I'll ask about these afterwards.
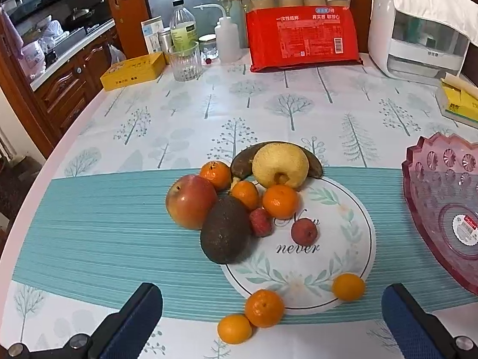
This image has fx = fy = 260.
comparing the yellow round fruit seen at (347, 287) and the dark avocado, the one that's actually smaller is the yellow round fruit.
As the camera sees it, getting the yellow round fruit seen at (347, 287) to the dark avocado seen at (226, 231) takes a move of 13 cm left, 6 cm up and 2 cm forward.
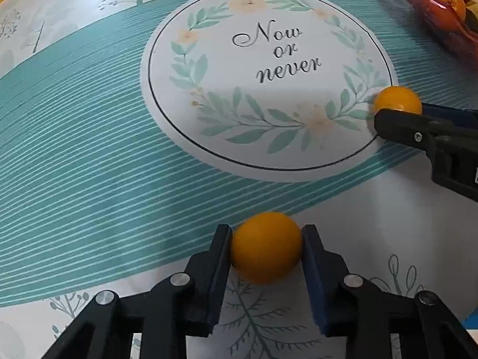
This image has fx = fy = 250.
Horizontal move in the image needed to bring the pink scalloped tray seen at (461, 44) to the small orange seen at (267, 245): left.
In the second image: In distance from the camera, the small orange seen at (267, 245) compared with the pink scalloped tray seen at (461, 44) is closer.
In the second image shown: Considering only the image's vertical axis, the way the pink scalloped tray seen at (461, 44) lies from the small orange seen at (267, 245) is up.
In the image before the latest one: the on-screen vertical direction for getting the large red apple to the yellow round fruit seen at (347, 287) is down
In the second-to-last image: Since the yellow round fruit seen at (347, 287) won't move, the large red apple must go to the right in the image to meet it.
